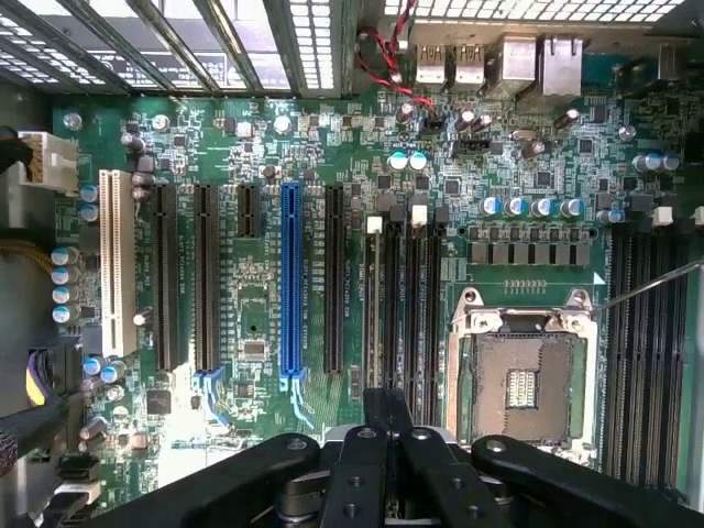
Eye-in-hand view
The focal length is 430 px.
What's the z-distance of the point at (224, 353) from the camera?
Answer: About 215 millimetres
What's the z-distance of the point at (168, 265) from the camera?
Answer: About 207 millimetres
What's the z-distance of the point at (514, 430) from the camera?
Answer: About 219 millimetres
What's the z-distance of the point at (667, 231) from the camera?
Answer: About 207 millimetres
What's the z-distance of the point at (365, 43) from the camera?
Answer: About 186 millimetres
